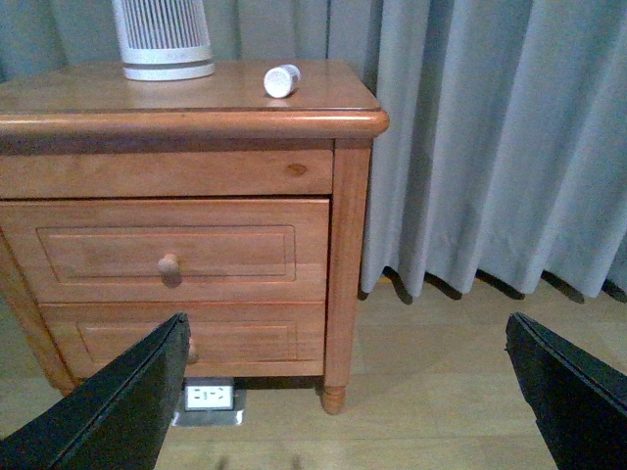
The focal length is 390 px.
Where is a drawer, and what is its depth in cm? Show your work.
Position in the image: (245, 250)
Endpoints: (13, 251), (326, 249)
Apparent span = √((326 - 13)² + (251 - 249)²) = 313 px
Real span ≈ 37.6 cm
Distance from the camera = focal length × real span / apparent span = 390 × 37.6 / 313 = 46.8 cm
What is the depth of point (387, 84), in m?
0.669
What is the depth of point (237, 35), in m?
0.694
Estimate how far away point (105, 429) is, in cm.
6.6
